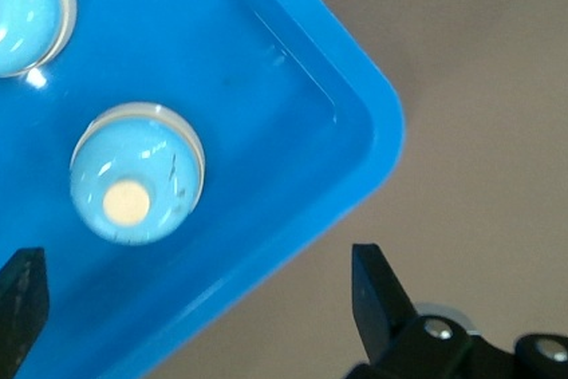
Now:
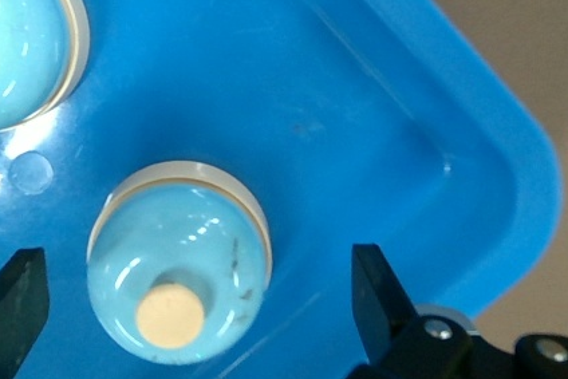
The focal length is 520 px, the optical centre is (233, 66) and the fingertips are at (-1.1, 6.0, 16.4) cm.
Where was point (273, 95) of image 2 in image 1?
[209, 58]
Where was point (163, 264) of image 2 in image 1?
[124, 169]
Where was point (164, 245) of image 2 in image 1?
[125, 157]
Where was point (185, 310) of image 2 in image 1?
[137, 199]
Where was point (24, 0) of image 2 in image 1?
out of view
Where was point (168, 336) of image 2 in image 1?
[124, 216]
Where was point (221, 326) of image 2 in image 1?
[163, 214]
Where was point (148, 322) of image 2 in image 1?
[110, 206]
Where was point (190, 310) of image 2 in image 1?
[140, 199]
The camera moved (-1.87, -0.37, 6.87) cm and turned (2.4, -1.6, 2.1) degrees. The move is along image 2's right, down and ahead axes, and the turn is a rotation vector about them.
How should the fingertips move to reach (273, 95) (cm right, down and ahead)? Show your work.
In image 1: (209, 58)
Lens distortion: small
Without the rotation = (209, 58) rotated by (-2.4, 1.6, -2.1) degrees = (224, 80)
Shift in x = 224 − 273 = -49 px
Pixels from centre = 224 − 233 = -9 px
Depth = (focal length × move right − pixels from centre × move ahead) ÷ shift = (520 × (-1.87) − (-9) × 6.87) ÷ (-49) = (-972.4 − (-61.83)) ÷ (-49) = -910.57 ÷ (-49) = 18.6 cm
Right of the camera = (x − centre x) × depth ÷ focal length = (273 − 233) × 18.6 ÷ 520 = 1.4 cm
Down from the camera = (y − centre y) × depth ÷ focal length = (95 − 66) × 18.6 ÷ 520 = 1.0 cm
Offset = (right, down, depth) − fingertips = (1.4, 1.0, 18.6) − (-1.1, 6.0, 16.4) = (2.5, -5.0, 2.2) cm
Would closing now pinch that exact spot? no
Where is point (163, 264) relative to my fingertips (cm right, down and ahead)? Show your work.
In image 1: (124, 169)
Lens distortion: small
Without the rotation = (124, 169) rotated by (-2.4, 1.6, -2.1) degrees = (142, 195)
Shift in y = 195 − 264 = -69 px
Pixels from centre = 195 − 66 = 129 px
Depth = (focal length × move down − pixels from centre × move ahead) ÷ shift = (520 × (-0.37) − 129 × 6.87) ÷ (-69) = (-192.4 − 886.23) ÷ (-69) = -1078.63 ÷ (-69) = 15.6 cm
Right of the camera = (x − centre x) × depth ÷ focal length = (163 − 233) × 15.6 ÷ 520 = -2.1 cm
Down from the camera = (y − centre y) × depth ÷ focal length = (264 − 66) × 15.6 ÷ 520 = 5.9 cm
Offset = (right, down, depth) − fingertips = (-2.1, 5.9, 15.6) − (-1.1, 6.0, 16.4) = (-1.0, -0.1, -0.8) cm
Would closing now pinch that exact spot? yes
